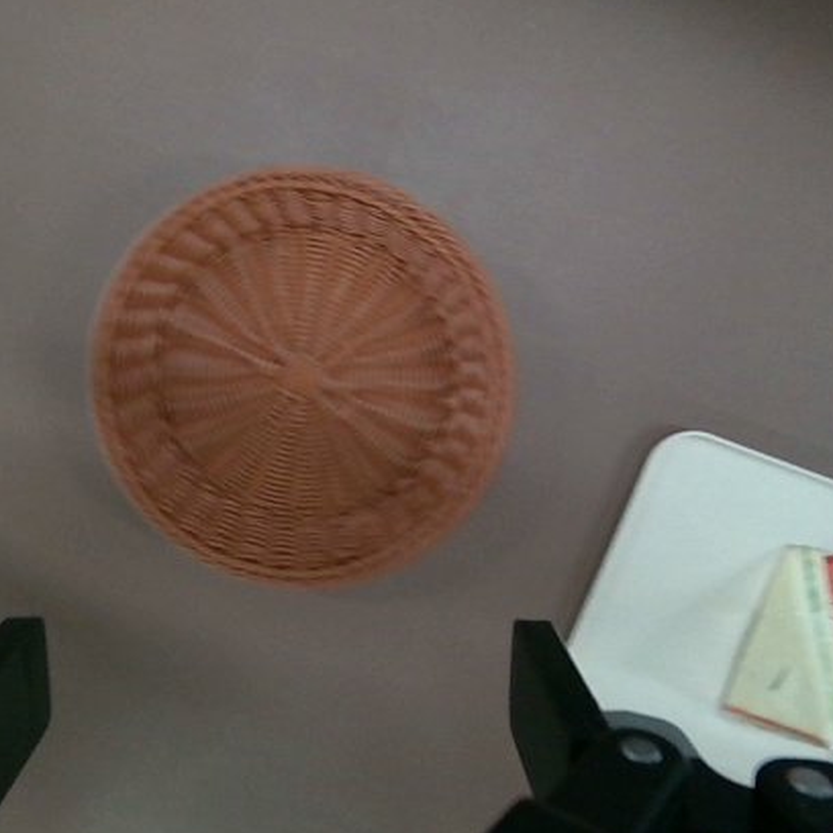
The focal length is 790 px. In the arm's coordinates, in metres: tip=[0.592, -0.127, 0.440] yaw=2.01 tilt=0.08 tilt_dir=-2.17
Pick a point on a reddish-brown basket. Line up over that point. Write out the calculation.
Reddish-brown basket: at (305, 376)
Where the gripper would land: (349, 394)
Offset right in the image: about -0.033 m
Offset up in the image: about 0.013 m
Image right, in the arm's axes = (cos(yaw), sin(yaw)) = (cos(2.01), sin(2.01)) = (-0.425, 0.905)
Image up, in the arm's axes = (-sin(yaw), cos(yaw)) = (-0.905, -0.425)
Move = offset right * image right + offset up * image up = -0.033 * (-0.425, 0.905) + 0.013 * (-0.905, -0.425) = (0.002, -0.035) m
Target = tip + move = (0.592, -0.127) + (0.002, -0.035) = (0.594, -0.162) m
Distance to move = sqrt(0.002^2 + (-0.035)^2) = 0.035 m
Lined up to begin with (within 0.02 m)? 0.035 >= 0.02, so no
